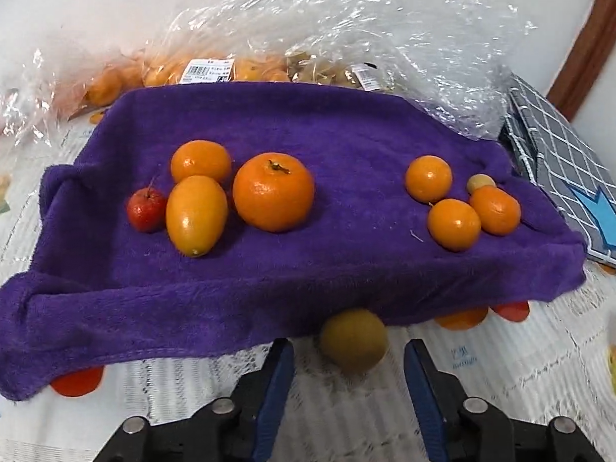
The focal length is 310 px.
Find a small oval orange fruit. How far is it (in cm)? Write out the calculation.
Position in the image: (427, 180)
Opposite edges: (404, 179), (452, 179)
Size in the image = 452 - 404 = 48 px
Physical size: about 3.3 cm
Depth = focal length * physical size / size in the image = 310 * 3.3 / 48 = 21.3 cm
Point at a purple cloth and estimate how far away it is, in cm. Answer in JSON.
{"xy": [105, 292], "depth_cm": 8.4}
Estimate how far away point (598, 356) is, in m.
0.173
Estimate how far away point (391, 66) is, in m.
0.279
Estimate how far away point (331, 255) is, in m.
0.162
